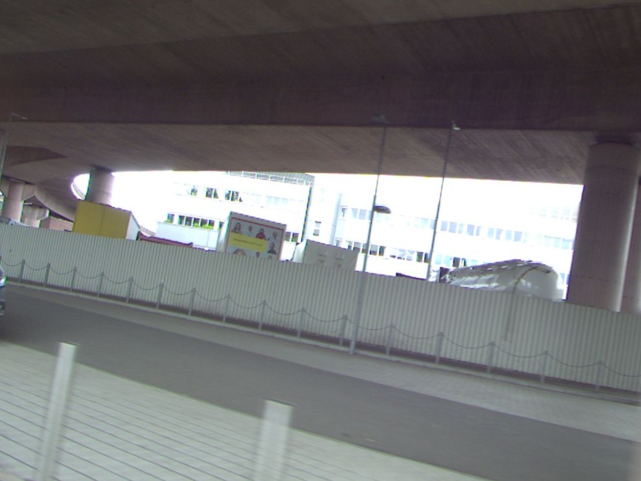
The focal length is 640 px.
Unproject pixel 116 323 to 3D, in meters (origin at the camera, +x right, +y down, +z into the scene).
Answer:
(-5.22, 2.13, 17.45)

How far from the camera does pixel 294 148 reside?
3575 centimetres

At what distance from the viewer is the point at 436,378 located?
586 inches

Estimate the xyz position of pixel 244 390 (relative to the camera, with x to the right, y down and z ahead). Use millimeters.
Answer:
(-1047, 2061, 9136)

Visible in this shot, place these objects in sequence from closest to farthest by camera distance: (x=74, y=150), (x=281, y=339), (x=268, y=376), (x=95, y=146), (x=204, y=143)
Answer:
(x=268, y=376) < (x=281, y=339) < (x=204, y=143) < (x=95, y=146) < (x=74, y=150)

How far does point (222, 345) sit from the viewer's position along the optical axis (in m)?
15.4

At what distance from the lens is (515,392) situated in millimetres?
14411

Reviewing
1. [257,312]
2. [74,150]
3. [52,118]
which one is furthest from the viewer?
[74,150]

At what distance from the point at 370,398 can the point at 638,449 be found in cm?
421

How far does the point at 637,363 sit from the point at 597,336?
1.69 metres

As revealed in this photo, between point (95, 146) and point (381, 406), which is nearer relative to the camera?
point (381, 406)

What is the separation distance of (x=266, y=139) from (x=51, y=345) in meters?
24.7

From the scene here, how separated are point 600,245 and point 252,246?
592 inches

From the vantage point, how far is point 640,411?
14.2m

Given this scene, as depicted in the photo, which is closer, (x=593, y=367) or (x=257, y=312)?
(x=593, y=367)

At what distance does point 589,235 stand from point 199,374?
16.6 meters

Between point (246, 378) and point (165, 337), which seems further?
point (165, 337)

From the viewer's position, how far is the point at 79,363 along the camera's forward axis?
9.77m

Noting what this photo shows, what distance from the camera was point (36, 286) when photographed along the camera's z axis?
26.5 meters

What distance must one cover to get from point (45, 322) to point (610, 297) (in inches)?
687

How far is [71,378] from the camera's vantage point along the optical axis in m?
8.54

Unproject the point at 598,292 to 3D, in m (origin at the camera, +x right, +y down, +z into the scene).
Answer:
(9.85, 1.72, 21.40)

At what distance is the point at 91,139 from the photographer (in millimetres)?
45888
